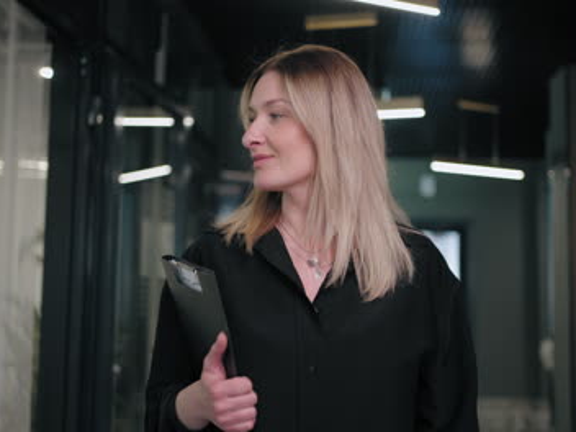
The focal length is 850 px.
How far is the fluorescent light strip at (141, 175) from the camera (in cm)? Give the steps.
Edge pixels: (118, 180), (172, 169)
Physical span ≈ 30.9 cm
Apparent span = √((172 - 118)² + (180 - 169)²) = 55 px
Depth = focal length · physical span / apparent span = 850 · 30.9 / 55 = 477.5 cm
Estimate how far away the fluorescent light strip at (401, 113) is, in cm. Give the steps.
Edge pixels: (378, 114), (425, 113)
Physical span ≈ 40.2 cm
Apparent span = √((425 - 378)² + (114 - 113)²) = 47 px
Depth = focal length · physical span / apparent span = 850 · 40.2 / 47 = 727.0 cm
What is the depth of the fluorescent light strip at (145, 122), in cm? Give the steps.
Edge pixels: (115, 121), (174, 122)
Physical span ≈ 33.5 cm
Apparent span = √((174 - 115)² + (122 - 121)²) = 59 px
Depth = focal length · physical span / apparent span = 850 · 33.5 / 59 = 482.6 cm
